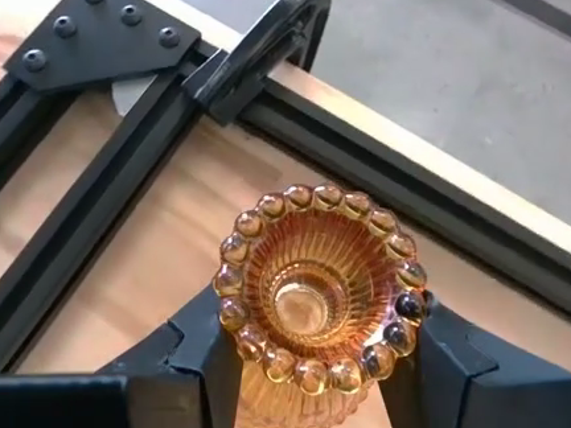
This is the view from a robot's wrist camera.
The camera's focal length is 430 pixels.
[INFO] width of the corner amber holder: 3.8 centimetres
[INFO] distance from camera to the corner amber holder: 9.3 centimetres
